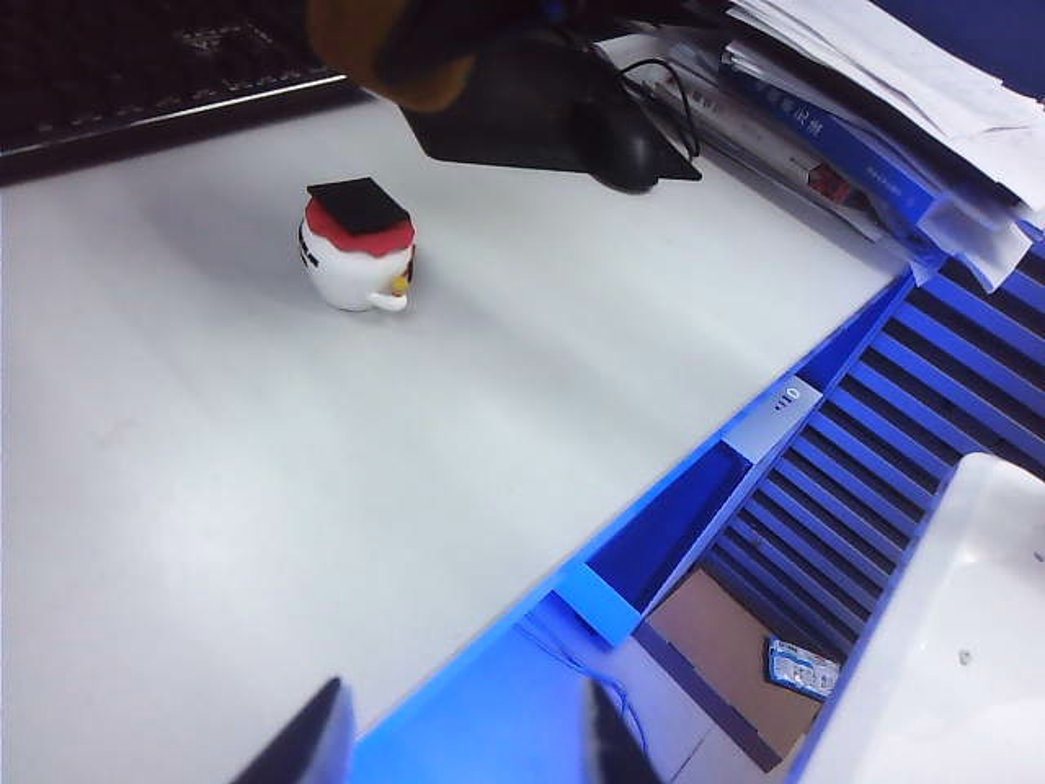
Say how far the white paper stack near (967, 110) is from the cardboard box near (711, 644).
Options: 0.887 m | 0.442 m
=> 0.887 m
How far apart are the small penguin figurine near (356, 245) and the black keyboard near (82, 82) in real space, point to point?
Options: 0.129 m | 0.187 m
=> 0.187 m
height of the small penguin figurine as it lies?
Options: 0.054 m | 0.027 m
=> 0.054 m
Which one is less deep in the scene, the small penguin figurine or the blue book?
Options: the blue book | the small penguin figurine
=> the small penguin figurine
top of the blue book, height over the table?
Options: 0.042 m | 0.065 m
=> 0.065 m
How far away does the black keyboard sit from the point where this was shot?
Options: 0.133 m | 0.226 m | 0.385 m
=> 0.385 m
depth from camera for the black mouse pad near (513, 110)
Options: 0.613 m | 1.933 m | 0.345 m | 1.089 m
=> 0.613 m
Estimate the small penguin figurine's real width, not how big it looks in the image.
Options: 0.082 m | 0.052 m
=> 0.052 m
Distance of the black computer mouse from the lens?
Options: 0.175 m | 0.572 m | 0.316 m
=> 0.572 m
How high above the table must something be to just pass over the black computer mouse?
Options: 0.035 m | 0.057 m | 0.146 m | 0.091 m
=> 0.035 m
